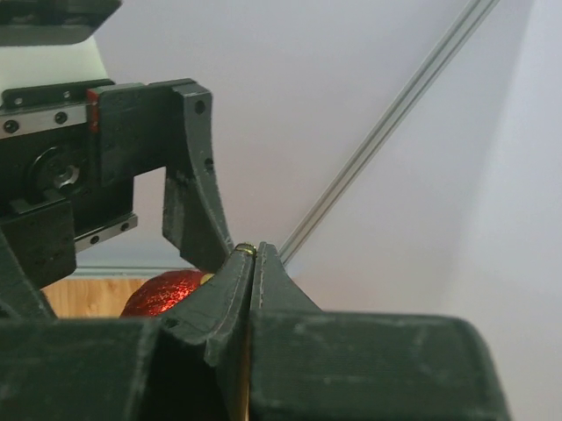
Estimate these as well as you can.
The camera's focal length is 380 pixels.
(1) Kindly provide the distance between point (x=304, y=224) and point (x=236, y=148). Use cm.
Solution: 34.9 centimeters or so.
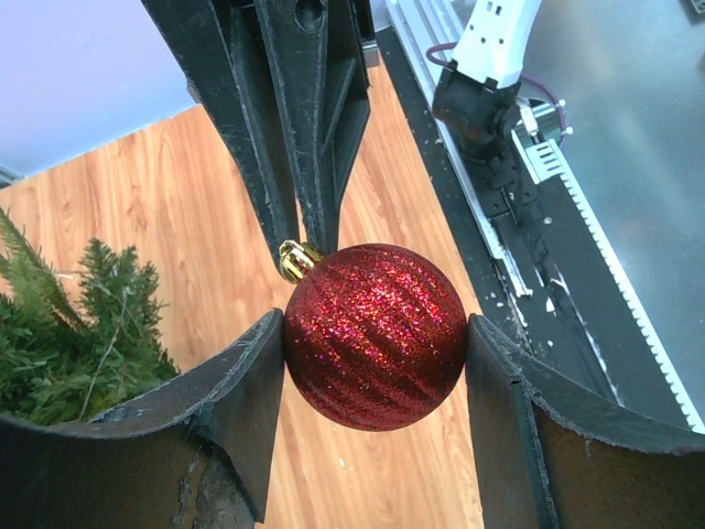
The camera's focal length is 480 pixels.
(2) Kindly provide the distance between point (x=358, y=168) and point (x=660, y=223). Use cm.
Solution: 38.4 centimeters or so.
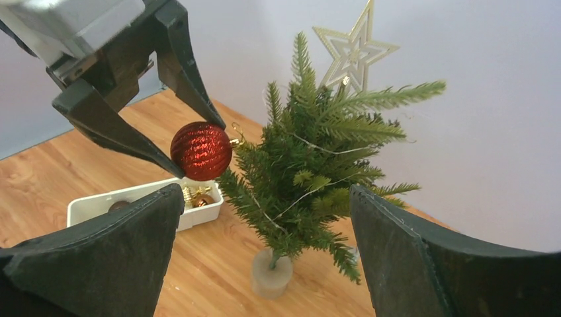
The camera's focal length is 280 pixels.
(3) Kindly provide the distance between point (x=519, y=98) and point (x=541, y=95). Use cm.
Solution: 2.8 centimeters or so.
